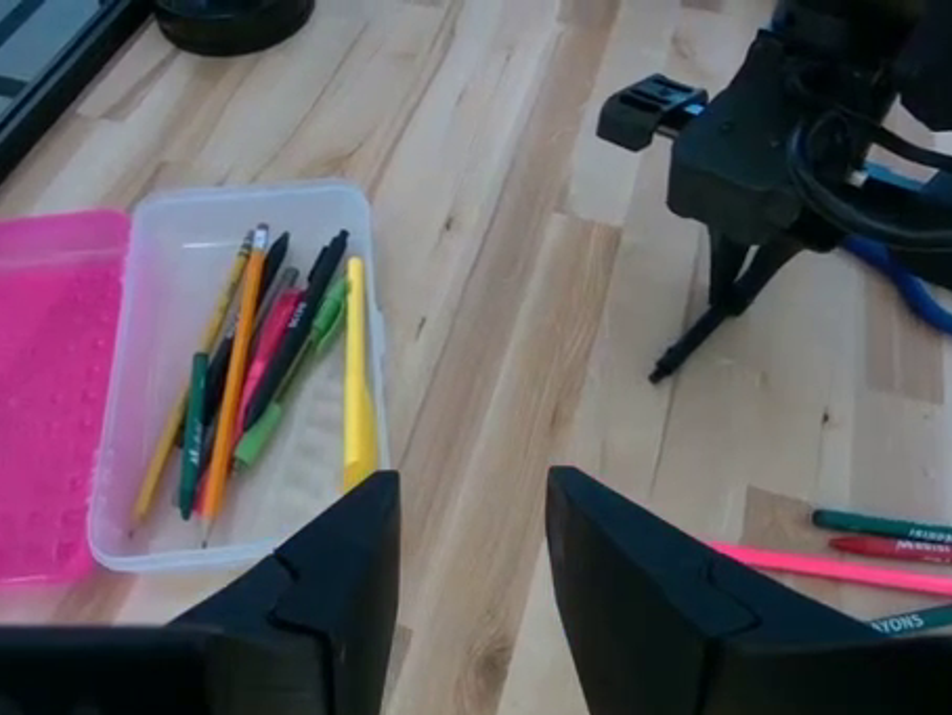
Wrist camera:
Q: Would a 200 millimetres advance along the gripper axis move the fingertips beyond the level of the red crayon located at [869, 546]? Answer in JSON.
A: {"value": true}
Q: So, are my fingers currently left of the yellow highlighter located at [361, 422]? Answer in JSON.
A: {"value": false}
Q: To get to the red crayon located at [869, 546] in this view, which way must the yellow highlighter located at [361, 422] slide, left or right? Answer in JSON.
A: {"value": "right"}
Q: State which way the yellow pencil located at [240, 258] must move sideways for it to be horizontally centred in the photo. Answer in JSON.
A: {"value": "right"}
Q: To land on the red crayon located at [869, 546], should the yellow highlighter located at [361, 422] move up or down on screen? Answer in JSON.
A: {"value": "down"}
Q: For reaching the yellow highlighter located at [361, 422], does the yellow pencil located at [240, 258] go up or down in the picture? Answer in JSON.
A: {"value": "down"}
